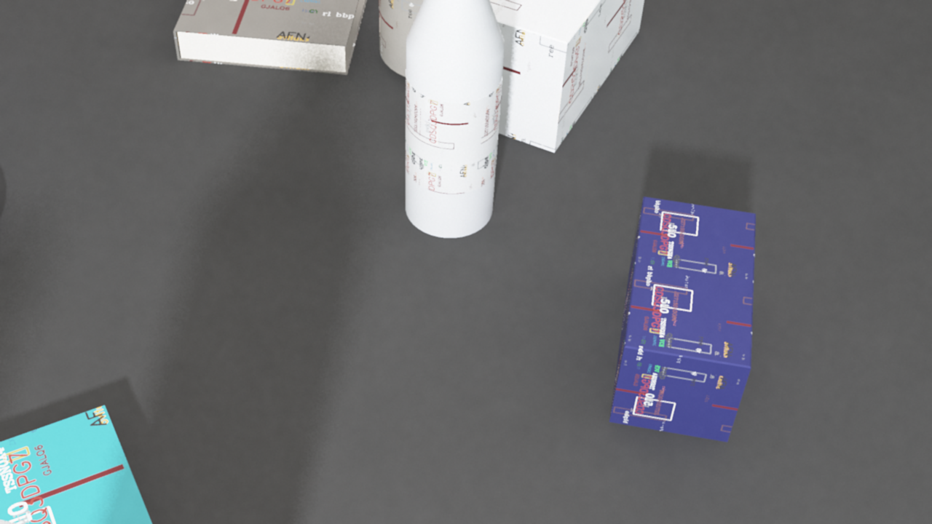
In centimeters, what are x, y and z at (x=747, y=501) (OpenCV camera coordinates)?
(15.8, 13.4, 69.7)

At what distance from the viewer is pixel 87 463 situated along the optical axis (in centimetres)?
67.0

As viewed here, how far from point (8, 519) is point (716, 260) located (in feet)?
1.36

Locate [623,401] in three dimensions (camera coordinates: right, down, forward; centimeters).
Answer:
(9.1, 8.0, 71.5)

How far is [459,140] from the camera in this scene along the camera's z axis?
0.77 meters

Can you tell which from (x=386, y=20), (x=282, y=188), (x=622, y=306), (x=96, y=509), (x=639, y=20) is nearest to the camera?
(x=96, y=509)

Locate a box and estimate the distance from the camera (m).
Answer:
(558, 61), 0.843 m

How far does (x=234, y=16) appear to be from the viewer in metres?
0.95

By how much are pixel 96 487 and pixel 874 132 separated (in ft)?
2.00

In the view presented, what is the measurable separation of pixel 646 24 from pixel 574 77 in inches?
6.64

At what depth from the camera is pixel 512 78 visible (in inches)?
34.30

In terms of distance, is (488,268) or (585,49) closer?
(488,268)

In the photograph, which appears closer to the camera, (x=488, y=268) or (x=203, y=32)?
(x=488, y=268)

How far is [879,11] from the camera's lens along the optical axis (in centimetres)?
104.2

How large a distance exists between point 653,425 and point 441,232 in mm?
201

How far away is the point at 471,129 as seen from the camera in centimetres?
77.0

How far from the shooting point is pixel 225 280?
800 mm

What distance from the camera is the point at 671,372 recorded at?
69.0cm
